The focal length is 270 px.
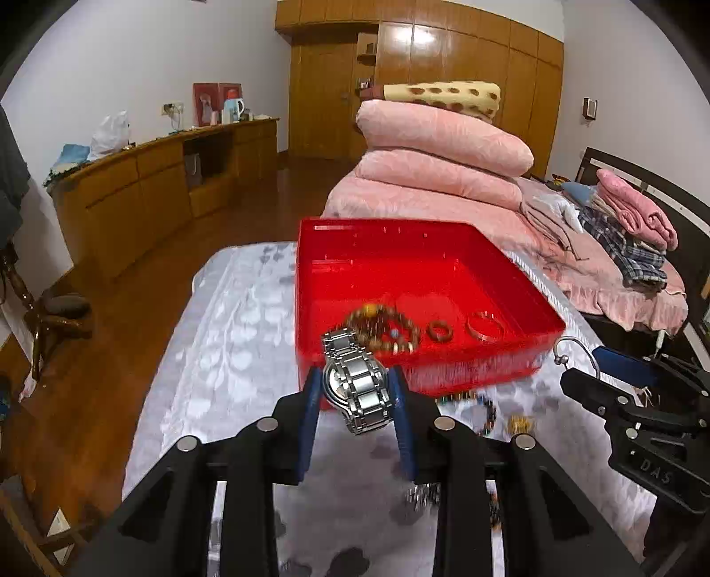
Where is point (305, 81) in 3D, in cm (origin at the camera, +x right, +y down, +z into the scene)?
(-68.3, -302.4, 279.6)

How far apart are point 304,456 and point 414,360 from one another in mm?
119

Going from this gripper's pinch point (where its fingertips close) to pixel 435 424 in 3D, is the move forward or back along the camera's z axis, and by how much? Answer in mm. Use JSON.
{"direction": "back", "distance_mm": 56}

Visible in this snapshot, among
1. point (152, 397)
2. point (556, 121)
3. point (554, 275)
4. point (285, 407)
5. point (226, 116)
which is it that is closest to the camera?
point (285, 407)

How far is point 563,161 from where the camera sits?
6.931 feet

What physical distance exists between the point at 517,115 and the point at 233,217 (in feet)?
10.623

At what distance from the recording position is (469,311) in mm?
318

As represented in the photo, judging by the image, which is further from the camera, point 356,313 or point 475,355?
point 356,313

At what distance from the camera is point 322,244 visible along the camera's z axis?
35.8cm

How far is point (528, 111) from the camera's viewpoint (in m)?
2.145

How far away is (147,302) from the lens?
978mm

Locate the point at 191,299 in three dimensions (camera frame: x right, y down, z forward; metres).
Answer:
(-0.203, -0.003, 0.296)

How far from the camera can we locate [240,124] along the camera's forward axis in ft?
5.524

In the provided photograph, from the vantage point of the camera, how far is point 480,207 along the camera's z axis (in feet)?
2.754

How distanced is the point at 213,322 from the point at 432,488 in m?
0.263

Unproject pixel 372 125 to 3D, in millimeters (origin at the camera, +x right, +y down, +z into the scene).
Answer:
(60, -600, 786)

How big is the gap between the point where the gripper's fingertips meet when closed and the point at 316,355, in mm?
43

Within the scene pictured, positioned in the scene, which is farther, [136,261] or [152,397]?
[136,261]

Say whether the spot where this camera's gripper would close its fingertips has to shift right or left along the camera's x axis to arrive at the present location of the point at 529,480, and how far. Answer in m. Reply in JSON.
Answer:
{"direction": "right", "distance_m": 0.043}

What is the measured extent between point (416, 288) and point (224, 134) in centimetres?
215.6

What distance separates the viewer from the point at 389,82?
2342mm

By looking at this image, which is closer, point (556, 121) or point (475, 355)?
point (475, 355)

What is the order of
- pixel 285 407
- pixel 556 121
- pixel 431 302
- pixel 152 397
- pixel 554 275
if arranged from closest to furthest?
pixel 285 407
pixel 152 397
pixel 431 302
pixel 554 275
pixel 556 121

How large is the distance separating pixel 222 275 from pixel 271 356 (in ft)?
0.531

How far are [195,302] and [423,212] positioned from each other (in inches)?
26.05

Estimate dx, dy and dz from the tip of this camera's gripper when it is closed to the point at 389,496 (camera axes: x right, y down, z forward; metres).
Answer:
(0.024, 0.100, 0.022)

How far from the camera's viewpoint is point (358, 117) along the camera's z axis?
79.4cm
